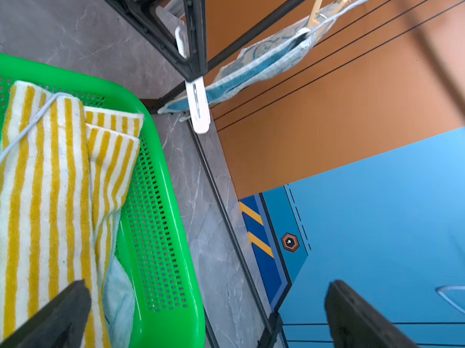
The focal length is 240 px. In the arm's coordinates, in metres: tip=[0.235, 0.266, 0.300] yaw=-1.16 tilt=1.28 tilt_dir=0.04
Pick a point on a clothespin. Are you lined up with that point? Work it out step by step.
Clothespin: pixel (310, 25)
Where the gripper would land, going straight down: (20, 319)
Error right in the picture ≈ 0.095 m
Error up in the picture ≈ 0.255 m
Picture right, in the arm's axes = (cos(yaw), sin(yaw)) = (cos(-1.16), sin(-1.16)) = (0.399, -0.917)
Picture up, in the arm's axes = (-sin(yaw), cos(yaw)) = (0.917, 0.399)
Move = error right × picture right + error up × picture up = 0.095 × (0.399, -0.917) + 0.255 × (0.917, 0.399) = (0.272, 0.015) m
Goal = tip + move = (0.235, 0.266) + (0.272, 0.015) = (0.507, 0.281) m
Length of the move = √(0.272² + 0.015²) = 0.272 m
Lined up (within 0.02 m)? 0.272 ≥ 0.02, so no
